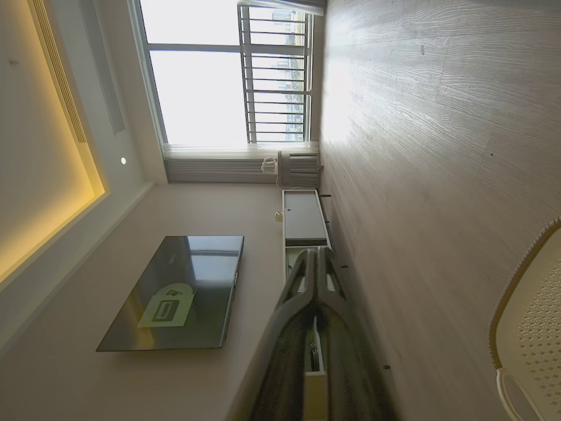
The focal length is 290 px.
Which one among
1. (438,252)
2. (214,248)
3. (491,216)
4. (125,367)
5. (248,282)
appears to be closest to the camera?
(491,216)

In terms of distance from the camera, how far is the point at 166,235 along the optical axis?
3.04 m

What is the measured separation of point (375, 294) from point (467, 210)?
38.52 inches

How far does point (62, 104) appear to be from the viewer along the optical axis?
2962 millimetres

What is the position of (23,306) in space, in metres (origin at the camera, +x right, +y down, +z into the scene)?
(-1.968, 0.738, 2.377)

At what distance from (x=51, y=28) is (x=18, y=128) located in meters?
0.94

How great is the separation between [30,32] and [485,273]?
376.0 centimetres

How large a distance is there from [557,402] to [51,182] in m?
3.54

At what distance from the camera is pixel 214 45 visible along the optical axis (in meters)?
3.47

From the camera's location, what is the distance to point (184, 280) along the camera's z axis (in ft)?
7.62

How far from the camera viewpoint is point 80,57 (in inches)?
121.69

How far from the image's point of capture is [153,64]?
3609mm

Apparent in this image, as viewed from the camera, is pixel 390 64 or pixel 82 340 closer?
pixel 390 64

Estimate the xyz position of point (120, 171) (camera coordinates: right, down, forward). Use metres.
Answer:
(-1.894, -0.464, 3.642)

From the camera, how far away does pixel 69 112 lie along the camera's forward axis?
3.00 metres

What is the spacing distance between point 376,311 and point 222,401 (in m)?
0.95

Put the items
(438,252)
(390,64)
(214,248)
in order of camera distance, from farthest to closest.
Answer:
(214,248) > (390,64) > (438,252)

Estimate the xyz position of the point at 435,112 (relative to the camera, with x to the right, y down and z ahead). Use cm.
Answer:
(49.6, -31.5, 87.0)

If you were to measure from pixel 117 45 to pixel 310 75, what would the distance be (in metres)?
2.17

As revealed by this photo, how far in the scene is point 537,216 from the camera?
1.640 feet

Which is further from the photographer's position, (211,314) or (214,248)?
(214,248)

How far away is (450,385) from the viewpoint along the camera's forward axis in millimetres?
831

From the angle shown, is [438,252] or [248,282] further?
[248,282]
